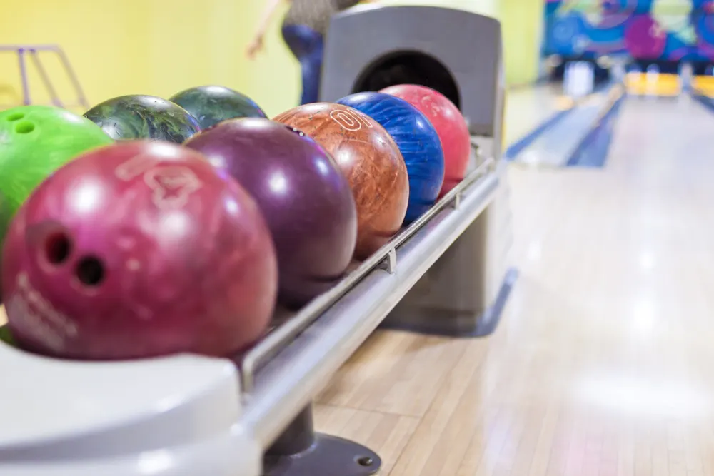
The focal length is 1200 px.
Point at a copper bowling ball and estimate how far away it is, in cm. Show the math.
Position in the image: (360, 167)
Endpoints: (323, 103), (396, 231)
Size in pixels = sqrt((396 - 323)^2 + (231 - 103)^2) = 147 px
Physical size: about 21.5 cm
Depth = focal length * physical size / size in pixels = 1200 * 21.5 / 147 = 175.5 cm
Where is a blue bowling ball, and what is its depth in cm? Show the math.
Position in the image: (408, 145)
Endpoints: (378, 93), (435, 200)
Size in pixels = sqrt((435 - 378)^2 + (200 - 93)^2) = 121 px
Physical size: about 19.9 cm
Depth = focal length * physical size / size in pixels = 1200 * 19.9 / 121 = 197.4 cm
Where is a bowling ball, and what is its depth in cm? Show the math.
Position in the image: (290, 200)
Endpoints: (240, 120), (338, 278)
Size in pixels = sqrt((338 - 240)^2 + (278 - 120)^2) = 186 px
Physical size: about 23.5 cm
Depth = focal length * physical size / size in pixels = 1200 * 23.5 / 186 = 151.6 cm
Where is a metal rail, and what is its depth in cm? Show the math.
Position in the image: (350, 313)
Endpoints: (239, 424), (494, 163)
Size in pixels = sqrt((494 - 239)^2 + (424 - 163)^2) = 365 px
Physical size: about 45.9 cm
Depth = focal length * physical size / size in pixels = 1200 * 45.9 / 365 = 150.9 cm
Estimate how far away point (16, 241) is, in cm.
131.6
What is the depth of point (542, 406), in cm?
215.2
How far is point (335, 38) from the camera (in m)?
2.79
